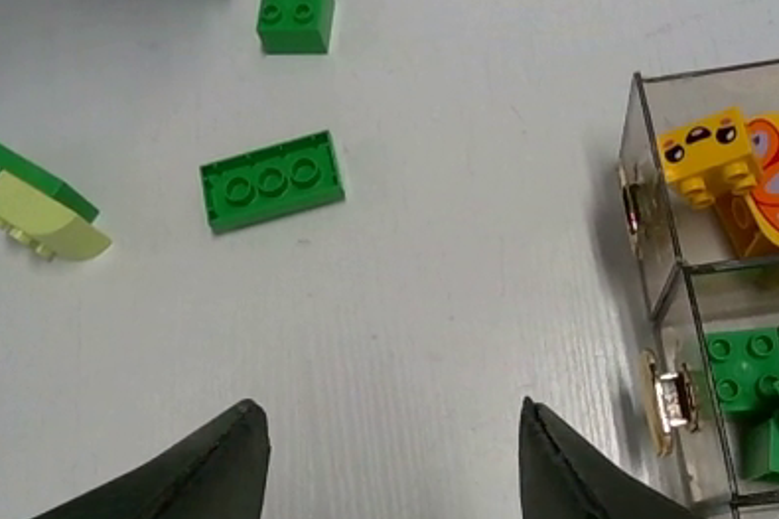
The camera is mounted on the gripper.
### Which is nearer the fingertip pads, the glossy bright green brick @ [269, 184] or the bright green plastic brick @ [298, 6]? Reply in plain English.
Of the glossy bright green brick @ [269, 184] and the bright green plastic brick @ [298, 6], the fingers are closer to the glossy bright green brick.

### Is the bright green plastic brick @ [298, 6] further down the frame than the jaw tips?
No.

